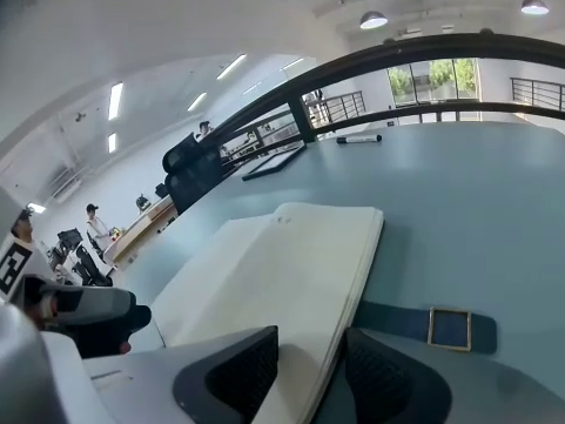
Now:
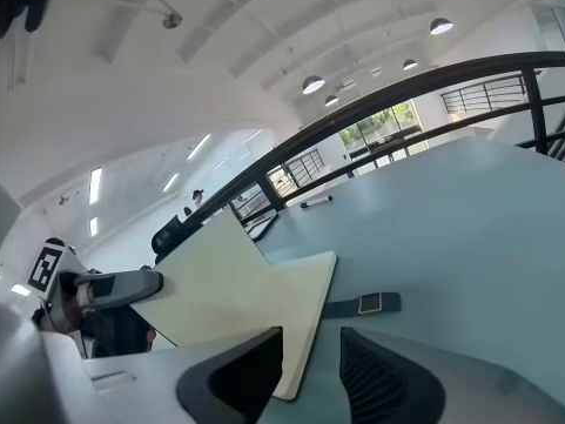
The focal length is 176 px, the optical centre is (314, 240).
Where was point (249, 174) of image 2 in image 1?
[280, 93]
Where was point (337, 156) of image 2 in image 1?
[382, 105]
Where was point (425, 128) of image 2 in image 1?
[484, 101]
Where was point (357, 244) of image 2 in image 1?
[418, 209]
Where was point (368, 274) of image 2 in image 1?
[435, 265]
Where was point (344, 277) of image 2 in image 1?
[394, 257]
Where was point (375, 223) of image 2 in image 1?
[445, 186]
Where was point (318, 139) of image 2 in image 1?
[375, 67]
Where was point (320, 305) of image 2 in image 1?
[348, 299]
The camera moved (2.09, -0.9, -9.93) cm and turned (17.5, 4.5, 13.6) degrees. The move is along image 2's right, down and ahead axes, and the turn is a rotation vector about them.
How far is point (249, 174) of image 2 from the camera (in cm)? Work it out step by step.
Same point in image 1: (280, 93)
Lens distortion: too large to triangulate
Depth: about 82.4 cm
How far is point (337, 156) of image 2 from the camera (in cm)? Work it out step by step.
Same point in image 1: (382, 105)
Lens distortion: too large to triangulate
Depth: about 589.4 cm
